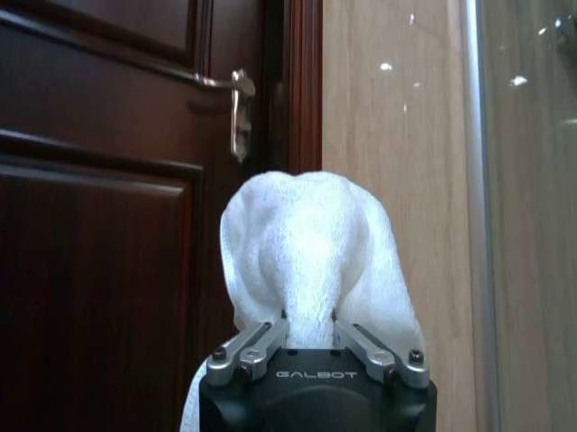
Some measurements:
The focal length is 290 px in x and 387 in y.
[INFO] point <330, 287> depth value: 19 cm.
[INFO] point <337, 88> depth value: 58 cm.
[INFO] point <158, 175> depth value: 52 cm.
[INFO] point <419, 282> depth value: 64 cm.
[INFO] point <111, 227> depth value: 48 cm.
